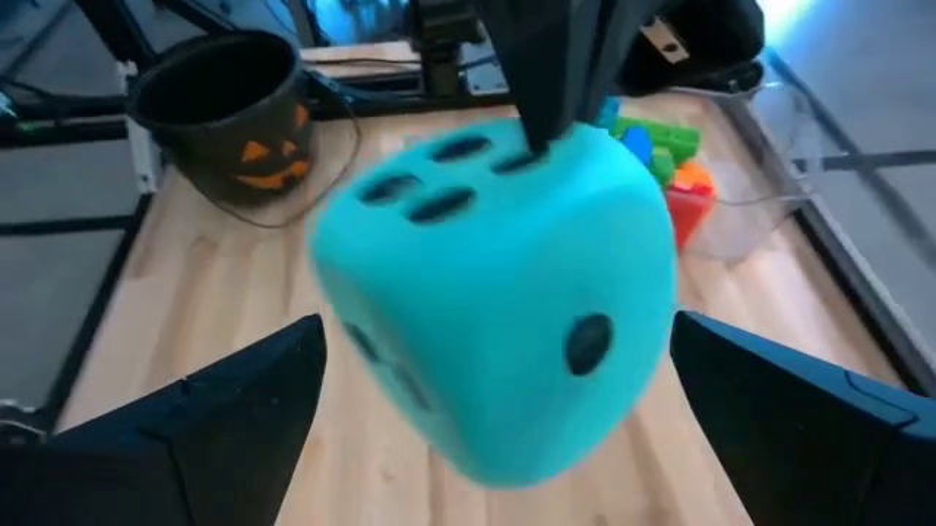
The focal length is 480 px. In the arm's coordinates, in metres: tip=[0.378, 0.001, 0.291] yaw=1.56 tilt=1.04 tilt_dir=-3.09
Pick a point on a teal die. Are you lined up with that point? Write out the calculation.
Teal die: pixel (492, 247)
Spot straight below the gripper: (512, 339)
Error right in the picture ≈ -0.003 m
Error up in the picture ≈ 0.013 m
Picture right, in the arm's axes = (cos(yaw), sin(yaw)) = (cos(1.56), sin(1.56)) = (0.011, 1.000)
Picture up, in the arm's axes = (-sin(yaw), cos(yaw)) = (-1.000, 0.011)
Move = error right * picture right + error up * picture up = -0.003 * (0.011, 1.000) + 0.013 * (-1.000, 0.011) = (-0.013, -0.003) m
New position = tip + move = (0.378, 0.001) + (-0.013, -0.003) = (0.365, -0.002) m
Distance to move = sqrt((-0.013)^2 + (-0.003)^2) = 0.013 m
Lined up (within 0.02 m)? 0.013 < 0.02, so yes
